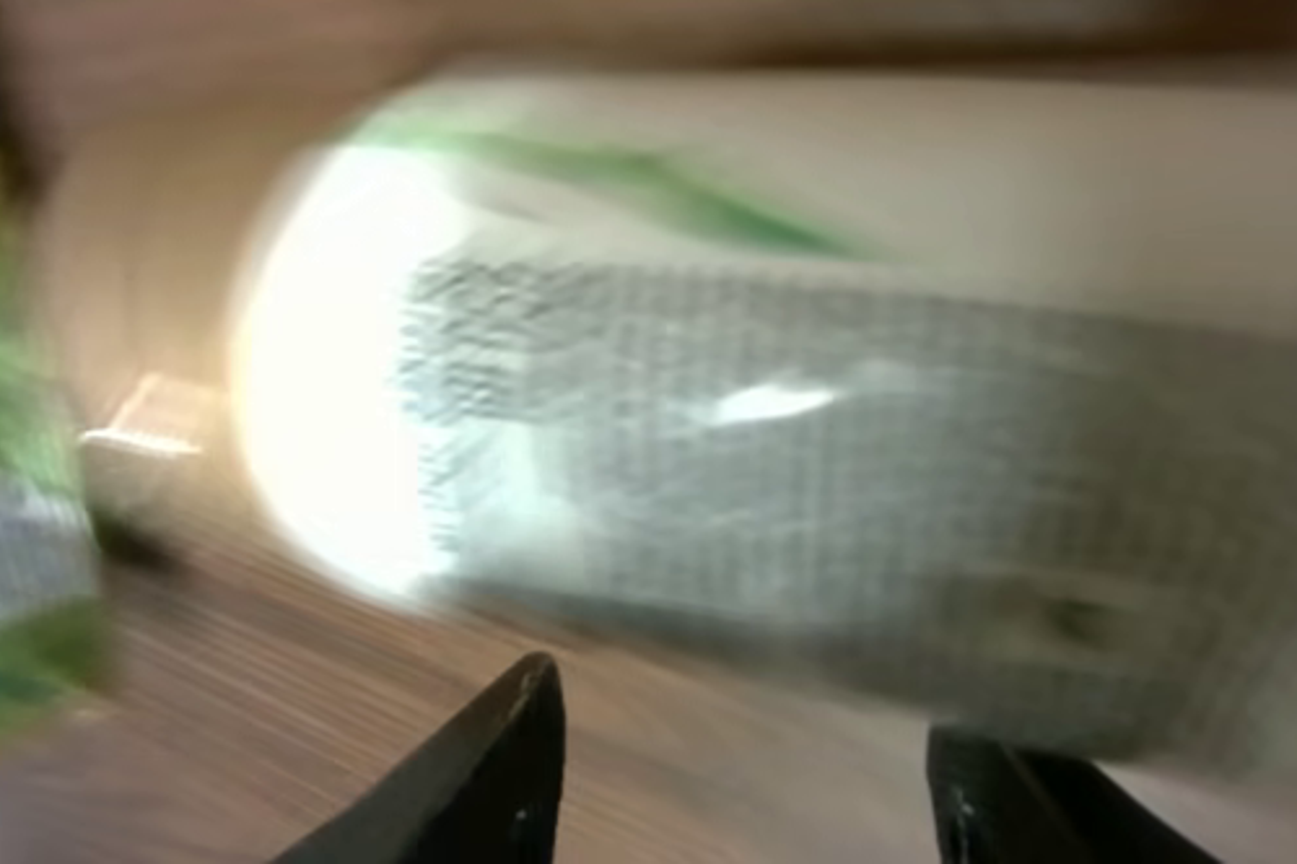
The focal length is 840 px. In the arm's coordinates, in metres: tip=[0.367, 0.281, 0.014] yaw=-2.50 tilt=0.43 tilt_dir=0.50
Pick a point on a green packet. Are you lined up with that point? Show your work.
Green packet: at (9, 556)
Where the gripper would land: (805, 604)
Gap right in the picture ≈ -0.144 m
Gap up in the picture ≈ -0.016 m, ignoring height (the point only appears above the landing spot because of the viewpoint)
Picture right, in the arm's axes = (cos(yaw), sin(yaw)) = (cos(-2.50), sin(-2.50)) = (-0.801, -0.598)
Picture up, in the arm's axes = (-sin(yaw), cos(yaw)) = (0.598, -0.801)
Move = gap right × picture right + gap up × picture up = -0.144 × (-0.801, -0.598) + (-0.016) × (0.598, -0.801) = (0.106, 0.099) m
Goal = tip + move = (0.367, 0.281) + (0.106, 0.099) = (0.473, 0.380) m
Length of the move = √(0.106² + 0.099²) = 0.145 m
Lined up (within 0.02 m)? 0.145 ≥ 0.02, so no
